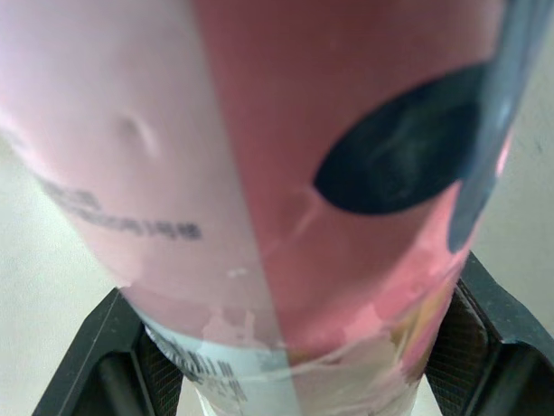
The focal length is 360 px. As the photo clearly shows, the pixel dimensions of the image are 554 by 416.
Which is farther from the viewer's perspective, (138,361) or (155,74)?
(138,361)

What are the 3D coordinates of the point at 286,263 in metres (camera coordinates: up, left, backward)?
(-0.008, -0.001, -0.050)

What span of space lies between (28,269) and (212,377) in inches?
4.35

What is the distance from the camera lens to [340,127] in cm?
4.5

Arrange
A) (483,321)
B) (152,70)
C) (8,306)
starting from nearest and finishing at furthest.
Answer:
(152,70)
(483,321)
(8,306)

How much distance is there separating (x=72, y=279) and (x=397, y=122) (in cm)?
12.9

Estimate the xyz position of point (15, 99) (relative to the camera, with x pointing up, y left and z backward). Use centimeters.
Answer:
(1.4, 3.3, -4.4)

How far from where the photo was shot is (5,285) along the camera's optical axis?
0.429 feet

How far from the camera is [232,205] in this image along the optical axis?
4.6 centimetres

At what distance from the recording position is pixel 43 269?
131 millimetres

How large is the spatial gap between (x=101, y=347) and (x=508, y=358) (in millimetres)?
68

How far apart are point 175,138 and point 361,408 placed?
0.056 m

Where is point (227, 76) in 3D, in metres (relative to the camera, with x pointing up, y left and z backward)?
(0.014, 0.005, -0.039)

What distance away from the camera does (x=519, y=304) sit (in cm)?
6.3

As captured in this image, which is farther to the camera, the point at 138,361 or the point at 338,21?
the point at 138,361

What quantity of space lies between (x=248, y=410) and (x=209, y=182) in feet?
0.138

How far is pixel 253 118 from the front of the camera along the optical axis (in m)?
0.041

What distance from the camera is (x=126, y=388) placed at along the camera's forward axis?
6.2 cm

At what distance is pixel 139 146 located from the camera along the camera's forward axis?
1.68 inches

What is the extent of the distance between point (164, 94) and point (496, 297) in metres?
0.064

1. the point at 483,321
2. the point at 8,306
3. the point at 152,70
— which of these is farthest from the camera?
the point at 8,306

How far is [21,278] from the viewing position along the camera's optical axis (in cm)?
13.1

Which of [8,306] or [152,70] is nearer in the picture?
[152,70]
